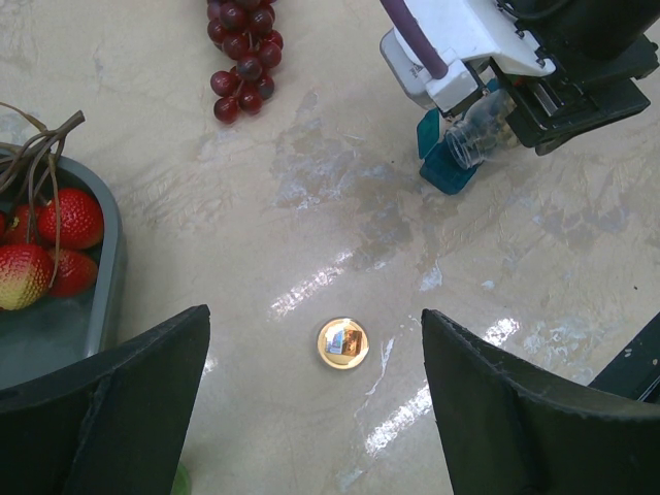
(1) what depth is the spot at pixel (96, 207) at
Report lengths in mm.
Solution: Around 266 mm.
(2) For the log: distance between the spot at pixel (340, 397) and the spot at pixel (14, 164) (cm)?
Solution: Roughly 26.3 cm in a straight line.
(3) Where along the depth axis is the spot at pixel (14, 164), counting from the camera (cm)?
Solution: Around 24.5 cm.
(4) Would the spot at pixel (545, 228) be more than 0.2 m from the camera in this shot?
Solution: yes
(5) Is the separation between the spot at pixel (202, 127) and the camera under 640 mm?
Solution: yes
